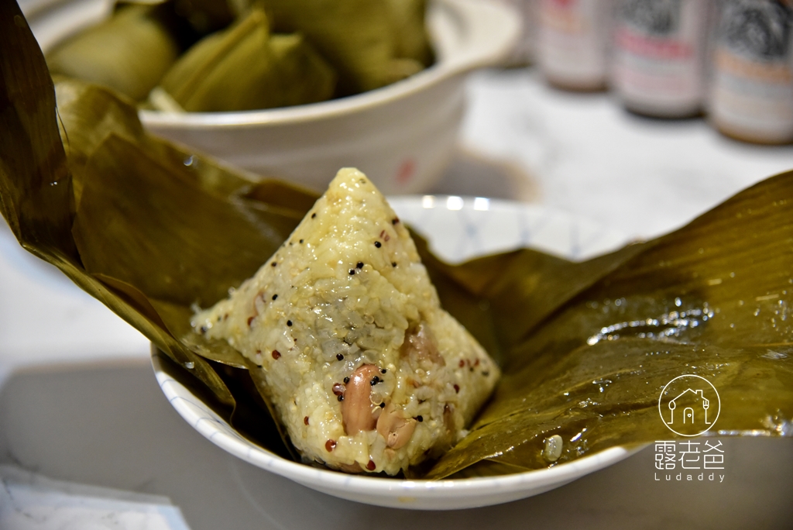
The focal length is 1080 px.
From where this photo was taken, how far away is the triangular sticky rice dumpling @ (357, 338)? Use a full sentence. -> The depth of the triangular sticky rice dumpling @ (357, 338) is 30.6 cm.
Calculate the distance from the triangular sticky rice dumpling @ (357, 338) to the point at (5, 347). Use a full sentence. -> The point at (5, 347) lies at a distance from the triangular sticky rice dumpling @ (357, 338) of about 17.1 cm.
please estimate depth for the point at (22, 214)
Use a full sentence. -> The range from the camera to the point at (22, 214) is 30.7 cm.
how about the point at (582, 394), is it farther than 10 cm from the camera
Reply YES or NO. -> YES.
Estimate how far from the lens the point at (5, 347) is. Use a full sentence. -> The distance between the lens and the point at (5, 347) is 40.8 cm.
